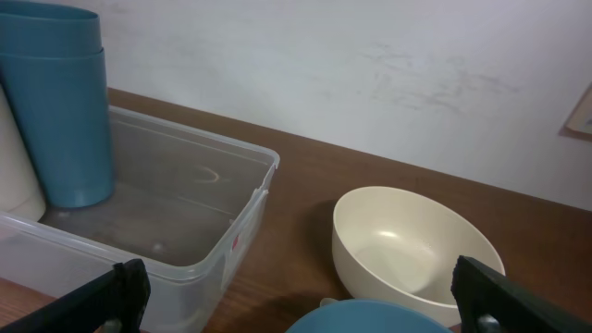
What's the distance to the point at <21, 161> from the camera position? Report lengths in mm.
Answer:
272 mm
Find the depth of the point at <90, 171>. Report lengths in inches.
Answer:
13 in
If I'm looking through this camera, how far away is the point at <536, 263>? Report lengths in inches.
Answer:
16 in
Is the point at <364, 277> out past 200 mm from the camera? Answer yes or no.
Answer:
Yes
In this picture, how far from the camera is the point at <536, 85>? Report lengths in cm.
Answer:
50 cm
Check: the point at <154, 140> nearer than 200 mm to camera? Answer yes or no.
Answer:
No
